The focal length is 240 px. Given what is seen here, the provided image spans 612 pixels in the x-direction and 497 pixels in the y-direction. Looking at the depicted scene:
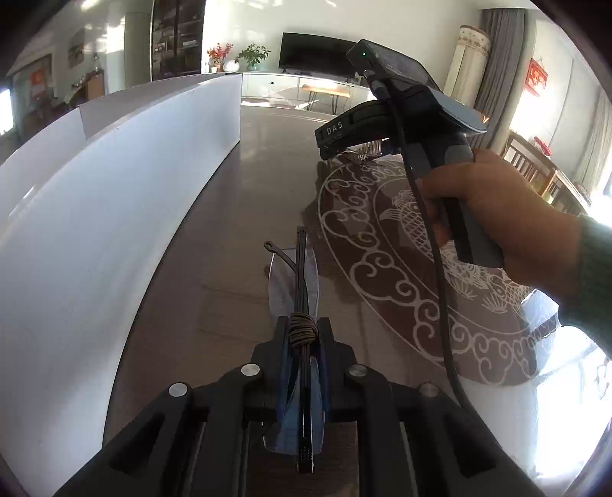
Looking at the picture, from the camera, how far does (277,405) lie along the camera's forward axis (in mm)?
64

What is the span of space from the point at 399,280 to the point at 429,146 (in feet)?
0.341

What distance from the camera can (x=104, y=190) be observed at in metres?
0.076

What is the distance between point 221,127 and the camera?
213 millimetres

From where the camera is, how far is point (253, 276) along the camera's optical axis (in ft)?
0.506

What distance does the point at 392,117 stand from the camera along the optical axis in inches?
5.31

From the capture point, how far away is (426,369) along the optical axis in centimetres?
12.5

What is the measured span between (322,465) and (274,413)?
63 mm

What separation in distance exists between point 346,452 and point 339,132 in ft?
0.740

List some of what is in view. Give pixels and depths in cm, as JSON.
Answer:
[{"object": "dark polished table", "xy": [214, 237], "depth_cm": 17.2}, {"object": "white box", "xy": [115, 184], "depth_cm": 8.3}]

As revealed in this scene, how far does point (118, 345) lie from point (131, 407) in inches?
1.45

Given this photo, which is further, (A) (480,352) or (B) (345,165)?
(B) (345,165)

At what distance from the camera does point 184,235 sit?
0.169 m

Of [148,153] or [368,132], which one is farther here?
[368,132]

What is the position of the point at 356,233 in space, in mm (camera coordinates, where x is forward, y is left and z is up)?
(194, -47, 28)

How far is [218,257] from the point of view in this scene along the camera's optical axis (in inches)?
6.33

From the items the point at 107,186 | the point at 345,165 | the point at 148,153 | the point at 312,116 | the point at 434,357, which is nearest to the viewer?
the point at 107,186

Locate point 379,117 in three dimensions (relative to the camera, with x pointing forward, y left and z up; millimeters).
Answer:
(141, -58, 109)
